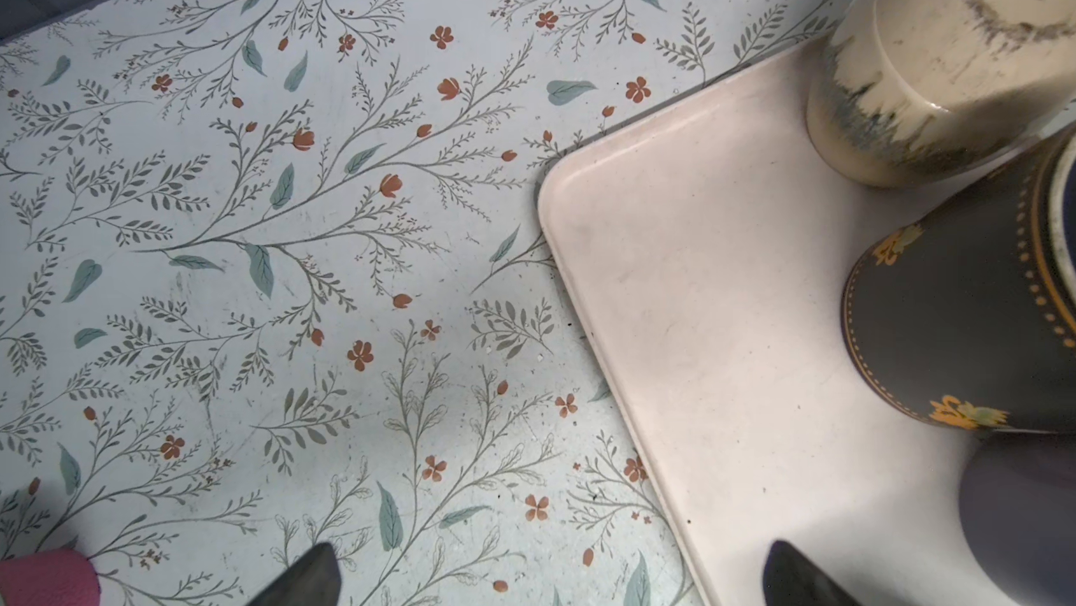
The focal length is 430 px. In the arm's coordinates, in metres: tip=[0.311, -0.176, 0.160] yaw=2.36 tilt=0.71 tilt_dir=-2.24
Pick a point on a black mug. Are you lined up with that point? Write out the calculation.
Black mug: at (1001, 304)
Where the gripper would land if lowered vertically: (575, 484)
Error right in the image ≈ 0.142 m
Error up in the image ≈ 0.064 m
Image right, in the arm's axes = (cos(yaw), sin(yaw)) = (cos(2.36), sin(2.36)) = (-0.710, 0.704)
Image up, in the arm's axes = (-sin(yaw), cos(yaw)) = (-0.704, -0.710)
Move = error right * image right + error up * image up = 0.142 * (-0.710, 0.704) + 0.064 * (-0.704, -0.710) = (-0.146, 0.055) m
New position = tip + move = (0.311, -0.176) + (-0.146, 0.055) = (0.165, -0.121) m
Distance to move = sqrt((-0.146)^2 + 0.055^2) = 0.156 m
Lined up (within 0.02 m)? 0.156 >= 0.02, so no
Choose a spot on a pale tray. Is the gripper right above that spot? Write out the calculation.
Pale tray: at (708, 232)
Where the gripper would land if lowered vertically: (575, 484)
Error right in the image ≈ 0.081 m
Error up in the image ≈ 0.134 m
Image right, in the arm's axes = (cos(yaw), sin(yaw)) = (cos(2.36), sin(2.36)) = (-0.710, 0.704)
Image up, in the arm's axes = (-sin(yaw), cos(yaw)) = (-0.704, -0.710)
Move = error right * image right + error up * image up = 0.081 * (-0.710, 0.704) + 0.134 * (-0.704, -0.710) = (-0.152, -0.038) m
New position = tip + move = (0.311, -0.176) + (-0.152, -0.038) = (0.159, -0.214) m
Distance to move = sqrt((-0.152)^2 + (-0.038)^2) = 0.157 m
Lined up (within 0.02 m)? 0.157 >= 0.02, so no
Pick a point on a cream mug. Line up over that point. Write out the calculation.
Cream mug: at (963, 49)
Where the gripper would land if lowered vertically: (575, 484)
Error right in the image ≈ 0.162 m
Error up in the image ≈ 0.166 m
Image right, in the arm's axes = (cos(yaw), sin(yaw)) = (cos(2.36), sin(2.36)) = (-0.710, 0.704)
Image up, in the arm's axes = (-sin(yaw), cos(yaw)) = (-0.704, -0.710)
Move = error right * image right + error up * image up = 0.162 * (-0.710, 0.704) + 0.166 * (-0.704, -0.710) = (-0.232, -0.004) m
New position = tip + move = (0.311, -0.176) + (-0.232, -0.004) = (0.079, -0.180) m
Distance to move = sqrt((-0.232)^2 + (-0.004)^2) = 0.232 m
Already lined up (within 0.02 m)? 0.232 >= 0.02, so no
